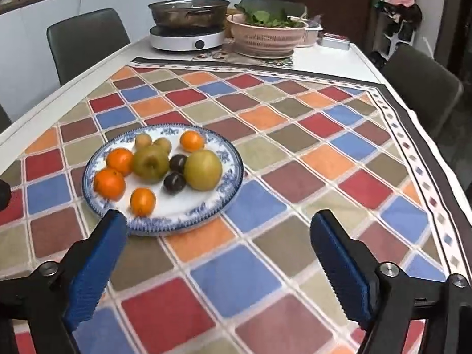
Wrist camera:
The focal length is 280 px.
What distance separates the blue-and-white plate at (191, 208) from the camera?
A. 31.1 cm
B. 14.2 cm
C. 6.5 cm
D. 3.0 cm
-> A
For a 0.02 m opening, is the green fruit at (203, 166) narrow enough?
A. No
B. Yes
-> A
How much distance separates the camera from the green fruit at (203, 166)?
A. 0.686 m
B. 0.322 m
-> B
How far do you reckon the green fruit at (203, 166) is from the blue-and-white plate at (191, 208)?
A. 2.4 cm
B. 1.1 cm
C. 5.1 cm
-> C
